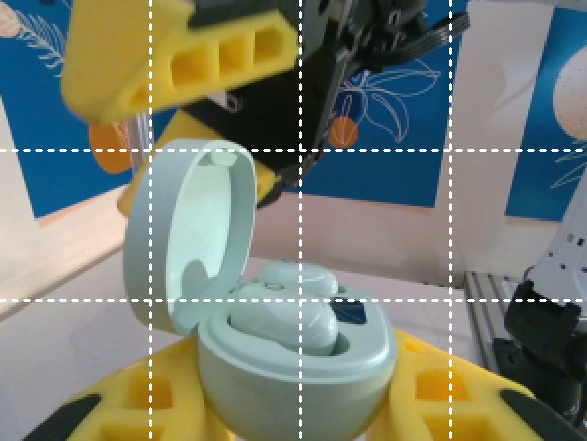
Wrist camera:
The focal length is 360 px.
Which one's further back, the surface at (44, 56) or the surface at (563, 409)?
surface at (44, 56)
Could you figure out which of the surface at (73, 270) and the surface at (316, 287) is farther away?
surface at (73, 270)
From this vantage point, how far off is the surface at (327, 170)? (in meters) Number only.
0.737
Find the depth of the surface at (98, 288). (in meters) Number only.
0.650
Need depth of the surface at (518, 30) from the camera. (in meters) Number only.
0.567
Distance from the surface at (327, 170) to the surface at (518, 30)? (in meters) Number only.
0.391
